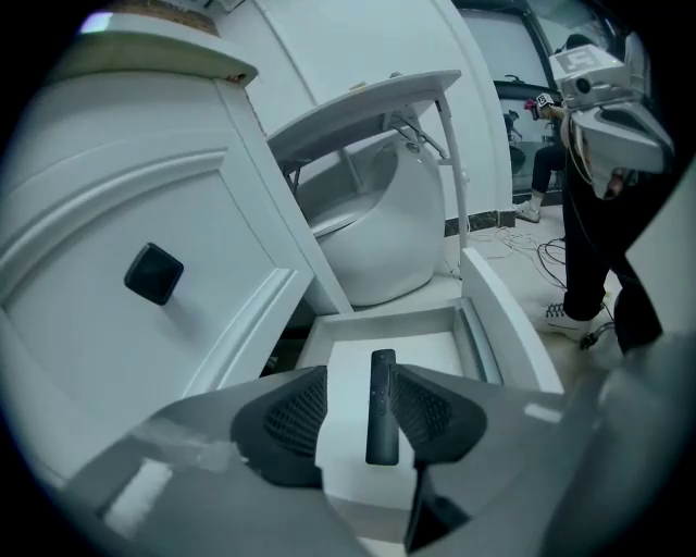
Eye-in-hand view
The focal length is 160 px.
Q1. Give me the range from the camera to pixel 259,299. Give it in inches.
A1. Approx. 5.5 in.

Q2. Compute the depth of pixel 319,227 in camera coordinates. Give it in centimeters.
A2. Approx. 51.4 cm.

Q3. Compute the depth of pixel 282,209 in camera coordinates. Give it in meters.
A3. Approx. 0.191 m.

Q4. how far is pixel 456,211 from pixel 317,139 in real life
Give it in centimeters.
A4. Approx. 76.2 cm.

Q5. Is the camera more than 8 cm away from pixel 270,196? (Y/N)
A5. Y.

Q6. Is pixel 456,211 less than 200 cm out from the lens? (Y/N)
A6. Y.

